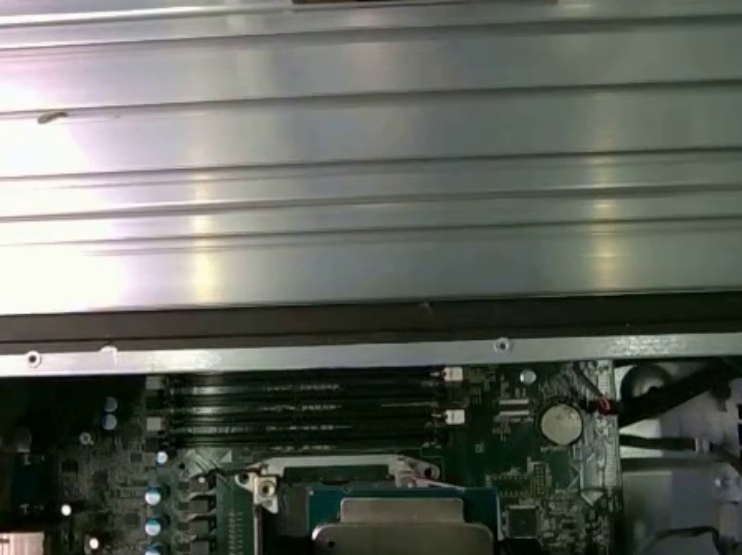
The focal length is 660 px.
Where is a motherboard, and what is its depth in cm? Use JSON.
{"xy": [177, 476], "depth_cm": 33.3}
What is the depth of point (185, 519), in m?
0.33
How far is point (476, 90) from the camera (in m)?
0.38
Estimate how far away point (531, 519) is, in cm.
32.6
